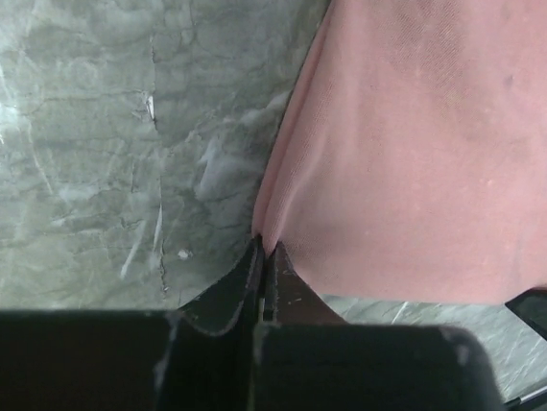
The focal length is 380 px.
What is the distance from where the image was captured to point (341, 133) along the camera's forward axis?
135 mm

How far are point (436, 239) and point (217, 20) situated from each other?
0.455 ft

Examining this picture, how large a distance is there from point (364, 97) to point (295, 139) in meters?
0.029

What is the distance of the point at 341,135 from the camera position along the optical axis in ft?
0.444

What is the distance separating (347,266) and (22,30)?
0.141m

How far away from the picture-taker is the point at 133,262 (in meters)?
0.135

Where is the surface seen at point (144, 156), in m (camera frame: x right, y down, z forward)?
(-0.040, -0.015, 0.119)

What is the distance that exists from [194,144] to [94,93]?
32 mm

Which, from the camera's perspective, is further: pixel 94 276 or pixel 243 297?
pixel 94 276

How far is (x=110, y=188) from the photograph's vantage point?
0.120 m

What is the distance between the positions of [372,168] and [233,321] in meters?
0.097

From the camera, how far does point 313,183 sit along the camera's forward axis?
0.141 meters

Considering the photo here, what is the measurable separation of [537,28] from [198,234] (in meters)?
0.155

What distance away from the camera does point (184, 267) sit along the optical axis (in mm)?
144

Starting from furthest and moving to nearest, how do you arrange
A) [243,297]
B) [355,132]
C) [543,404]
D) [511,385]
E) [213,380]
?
[543,404] > [511,385] > [355,132] > [243,297] > [213,380]

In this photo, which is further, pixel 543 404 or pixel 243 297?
pixel 543 404

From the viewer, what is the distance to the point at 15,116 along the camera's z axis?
101 millimetres

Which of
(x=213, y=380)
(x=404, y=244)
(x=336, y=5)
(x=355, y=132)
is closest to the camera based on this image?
(x=213, y=380)

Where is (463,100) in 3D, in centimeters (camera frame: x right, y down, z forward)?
(7.6, -4.2, 14.7)

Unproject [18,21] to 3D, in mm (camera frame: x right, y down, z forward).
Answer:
(-62, -45, 92)

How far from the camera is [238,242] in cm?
14.9

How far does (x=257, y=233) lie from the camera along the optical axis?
0.145 meters

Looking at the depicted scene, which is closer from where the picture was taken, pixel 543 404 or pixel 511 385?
pixel 511 385
